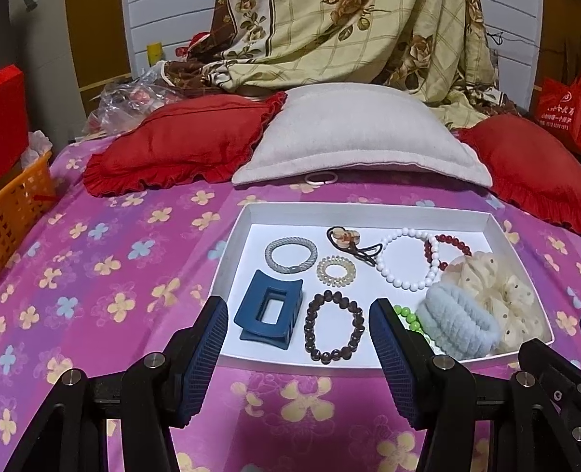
What's the straight distance from the surface at 328,245 over to the surface at 256,454? Answer in cm. A rough figure will do. Answer in JSON.
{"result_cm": 24}

What's the straight distance from the surface at 151,104 over to the surface at 182,64? Answer in cm. A rough figure will do. Answer in JSON.
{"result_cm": 19}

What's the straight distance from the surface at 165,87 over to the surface at 276,461? Answer in cm. A rough figure will do. Answer in JSON.
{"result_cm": 94}

Looking from the camera, how much further away is the surface at 165,87 than the surface at 256,454? Answer in cm. A rough figure will do. Answer in JSON.
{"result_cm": 59}

Which sits closer to the camera, the surface at 182,64 or the surface at 87,233, in this frame? Answer in JSON.
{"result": "surface at 87,233"}

Given 80 centimeters, is the surface at 328,245 nearer the camera than that? Answer in JSON.
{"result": true}

